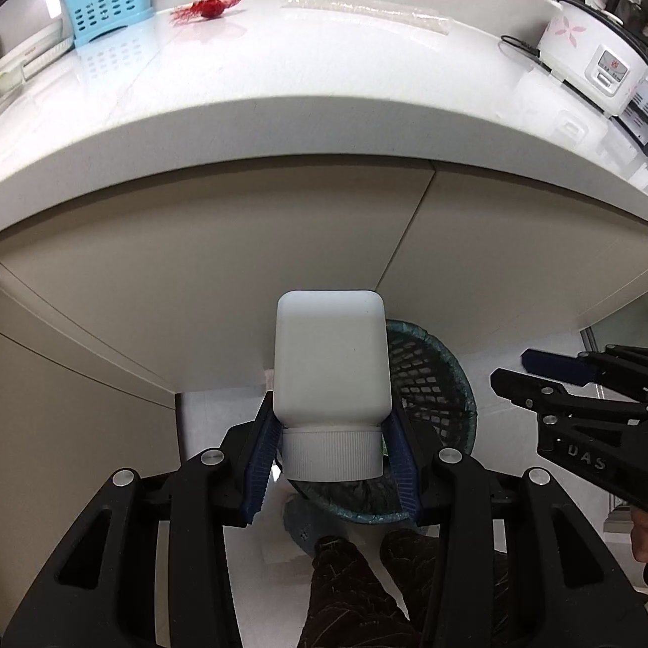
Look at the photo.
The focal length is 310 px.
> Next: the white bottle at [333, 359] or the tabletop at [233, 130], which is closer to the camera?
white bottle
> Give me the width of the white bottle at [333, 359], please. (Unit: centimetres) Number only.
3.9
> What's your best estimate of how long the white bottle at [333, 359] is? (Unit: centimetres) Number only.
6.7
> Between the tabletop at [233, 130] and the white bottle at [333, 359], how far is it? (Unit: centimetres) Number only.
12.1
